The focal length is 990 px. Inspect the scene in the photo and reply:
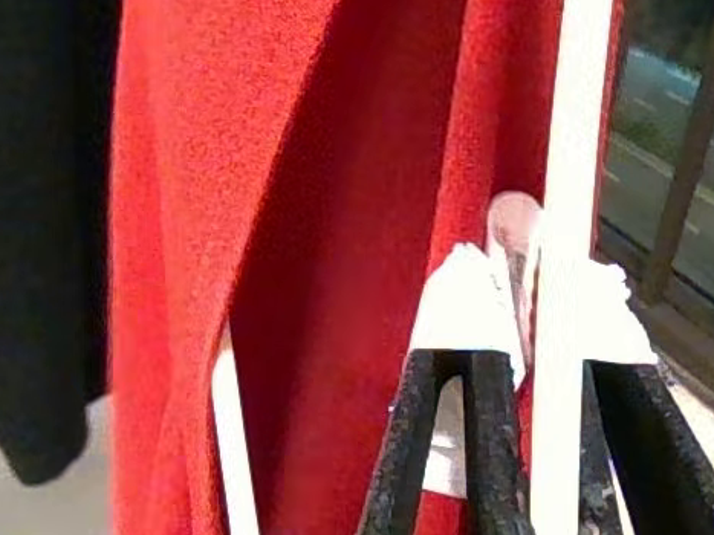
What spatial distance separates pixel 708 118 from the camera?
0.969 metres

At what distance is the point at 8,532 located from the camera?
120.8 cm

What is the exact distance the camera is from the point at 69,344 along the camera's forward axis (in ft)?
1.799

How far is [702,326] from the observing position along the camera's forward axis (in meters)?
1.033

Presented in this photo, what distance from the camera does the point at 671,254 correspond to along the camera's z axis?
3.428 ft

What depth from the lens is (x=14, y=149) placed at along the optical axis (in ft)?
1.544

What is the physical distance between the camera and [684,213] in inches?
40.15

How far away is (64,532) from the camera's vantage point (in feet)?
3.973

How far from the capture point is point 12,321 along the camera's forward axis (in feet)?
1.718
